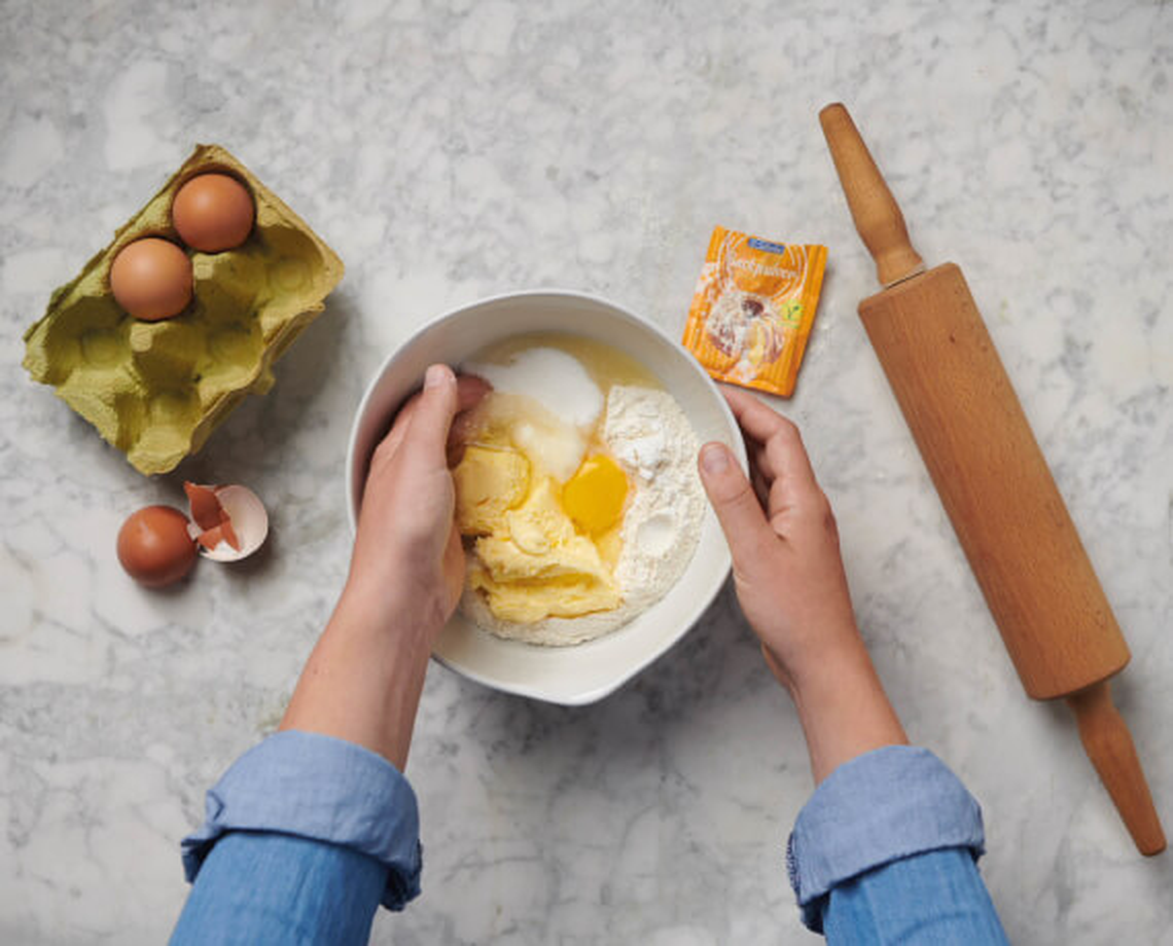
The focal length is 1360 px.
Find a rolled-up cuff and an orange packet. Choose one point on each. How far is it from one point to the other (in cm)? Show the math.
Rolled-up cuff: at (317, 805), depth ≈ 60.2 cm
Orange packet: at (754, 309), depth ≈ 77.6 cm
Offset across the image ≈ 32.2 cm
Depth offset = 77.6 − 60.2 = 17.4 cm
Distance = √(offset across the image² + depth offset²) = √(32.2² + 17.4²) = 36.6 cm
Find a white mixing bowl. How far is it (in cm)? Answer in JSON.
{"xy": [692, 397], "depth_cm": 72.9}
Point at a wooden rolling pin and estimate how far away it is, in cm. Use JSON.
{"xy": [992, 482], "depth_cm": 73.8}
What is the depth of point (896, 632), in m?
0.776
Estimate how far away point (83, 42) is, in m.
0.805
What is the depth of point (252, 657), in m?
0.780
